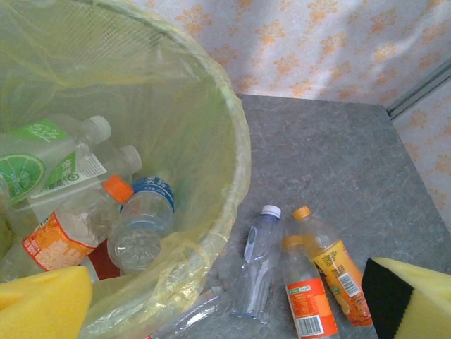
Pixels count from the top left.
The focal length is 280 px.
Which side of the image, right or left, is nearer to the orange-labelled bottle at (325, 247)?
Answer: Right
Which side edge of the frame is the orange-labelled bottle at (325, 247) closest to: left or right?
Answer: Right
